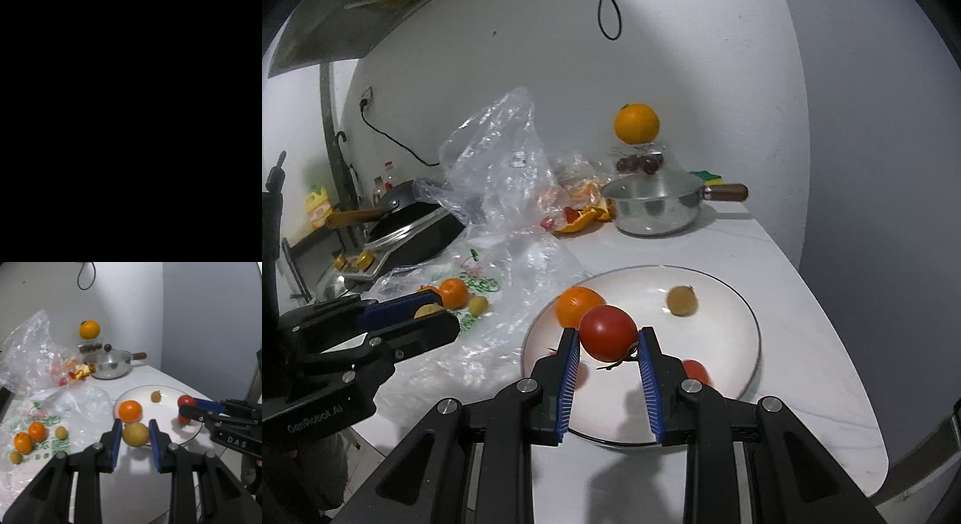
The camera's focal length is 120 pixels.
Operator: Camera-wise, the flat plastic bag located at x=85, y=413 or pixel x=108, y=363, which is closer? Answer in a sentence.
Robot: I'd say the flat plastic bag located at x=85, y=413.
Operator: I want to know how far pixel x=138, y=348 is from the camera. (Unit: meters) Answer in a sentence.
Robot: I'd say 0.773 m.
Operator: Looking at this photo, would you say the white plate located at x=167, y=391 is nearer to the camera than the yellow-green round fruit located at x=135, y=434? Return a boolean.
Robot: False
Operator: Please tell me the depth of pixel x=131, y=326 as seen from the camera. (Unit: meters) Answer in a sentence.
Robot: It's about 0.674 m away.
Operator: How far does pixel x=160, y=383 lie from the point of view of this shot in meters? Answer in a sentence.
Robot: Pixel x=160, y=383 sits about 0.384 m away.
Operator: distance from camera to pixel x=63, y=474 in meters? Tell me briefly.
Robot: Maybe 0.053 m.
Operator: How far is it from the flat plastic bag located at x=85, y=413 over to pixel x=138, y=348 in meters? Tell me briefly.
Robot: Approximately 0.648 m.
